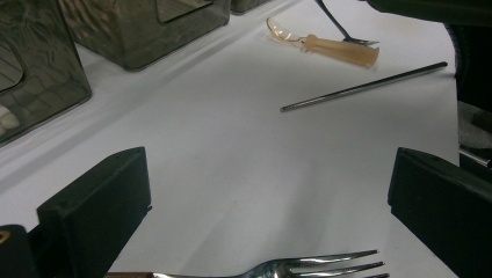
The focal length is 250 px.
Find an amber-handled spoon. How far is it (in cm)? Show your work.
Location: (359, 55)
Edges: (268, 28), (376, 59)
Apparent size = sqrt((376 - 268)^2 + (59 - 28)^2) = 112 px
Real size ≈ 12.7 cm
Distance from the camera = focal length * real size / apparent size = 250 * 12.7 / 112 = 28.3 cm
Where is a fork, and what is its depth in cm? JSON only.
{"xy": [275, 265], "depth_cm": 12.2}
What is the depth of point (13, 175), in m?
0.140
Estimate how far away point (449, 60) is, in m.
0.311
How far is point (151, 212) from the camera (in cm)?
13.5
